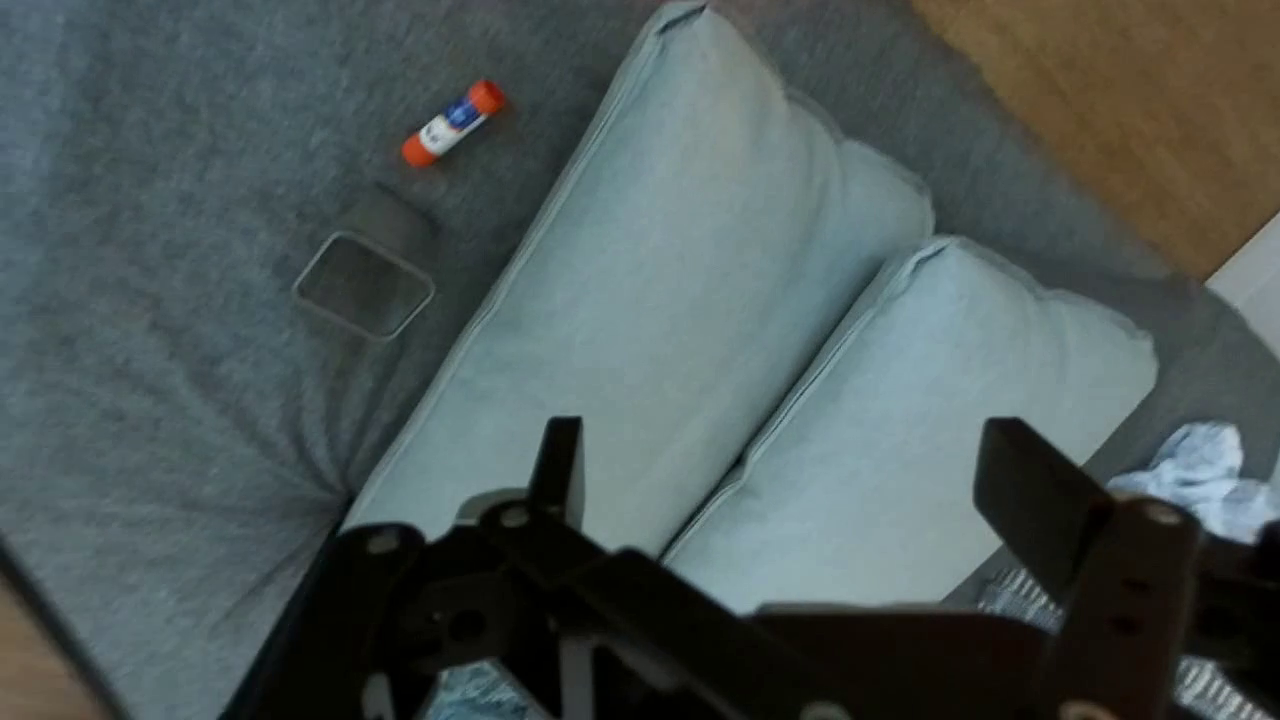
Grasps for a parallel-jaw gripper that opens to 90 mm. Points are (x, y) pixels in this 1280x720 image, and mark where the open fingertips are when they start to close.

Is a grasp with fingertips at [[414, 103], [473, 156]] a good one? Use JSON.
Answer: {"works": true}

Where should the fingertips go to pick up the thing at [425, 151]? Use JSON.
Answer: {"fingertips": [[432, 100], [471, 144]]}

